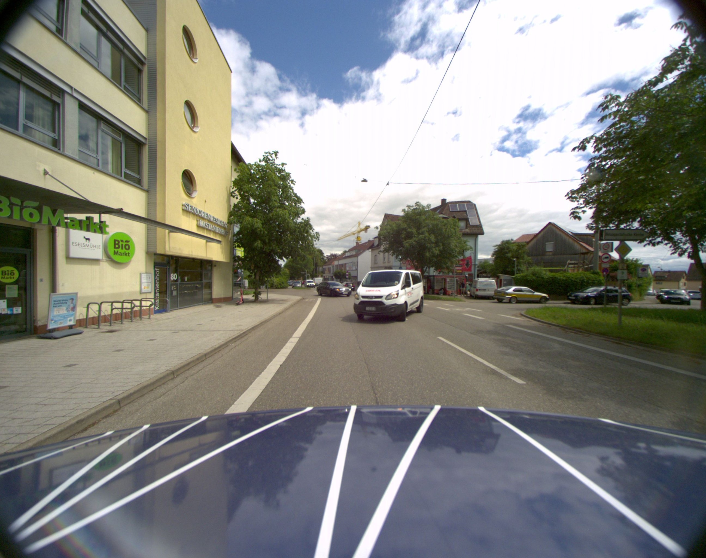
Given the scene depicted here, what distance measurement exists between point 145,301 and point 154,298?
71 cm

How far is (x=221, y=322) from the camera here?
10.1 meters

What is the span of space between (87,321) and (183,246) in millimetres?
4671

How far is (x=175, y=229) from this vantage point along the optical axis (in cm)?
1083

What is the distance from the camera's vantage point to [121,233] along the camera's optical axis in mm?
9128

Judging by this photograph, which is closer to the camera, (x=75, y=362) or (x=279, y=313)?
(x=75, y=362)

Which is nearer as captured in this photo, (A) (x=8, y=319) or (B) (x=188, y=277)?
(A) (x=8, y=319)

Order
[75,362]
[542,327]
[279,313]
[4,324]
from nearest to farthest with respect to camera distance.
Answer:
[75,362] → [4,324] → [542,327] → [279,313]

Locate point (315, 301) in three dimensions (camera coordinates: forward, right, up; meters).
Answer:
(19.51, -3.06, -1.57)

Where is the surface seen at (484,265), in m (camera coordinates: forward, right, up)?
(42.18, 22.13, 2.71)

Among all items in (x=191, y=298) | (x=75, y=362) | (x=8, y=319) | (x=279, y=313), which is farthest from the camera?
(x=191, y=298)

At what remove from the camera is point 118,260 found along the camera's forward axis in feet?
29.2

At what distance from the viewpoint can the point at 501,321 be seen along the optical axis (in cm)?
1080

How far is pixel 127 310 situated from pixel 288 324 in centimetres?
605

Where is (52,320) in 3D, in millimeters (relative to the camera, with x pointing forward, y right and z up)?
(6448, -7846, -1012)

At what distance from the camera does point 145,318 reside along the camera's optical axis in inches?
405

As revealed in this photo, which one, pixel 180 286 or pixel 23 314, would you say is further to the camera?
pixel 180 286

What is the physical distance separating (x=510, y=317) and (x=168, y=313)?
16.6 meters

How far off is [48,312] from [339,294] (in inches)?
679

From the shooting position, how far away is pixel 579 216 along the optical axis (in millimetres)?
8984

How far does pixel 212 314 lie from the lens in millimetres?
12166

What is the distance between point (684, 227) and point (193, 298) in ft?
73.1

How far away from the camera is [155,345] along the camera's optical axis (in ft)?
21.4
